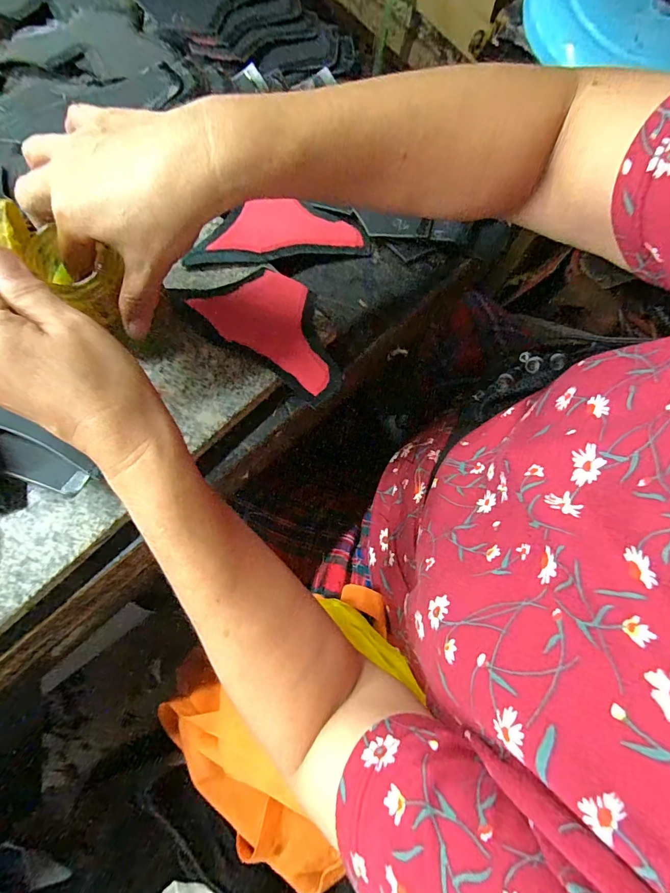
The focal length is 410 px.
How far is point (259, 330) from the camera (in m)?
0.33
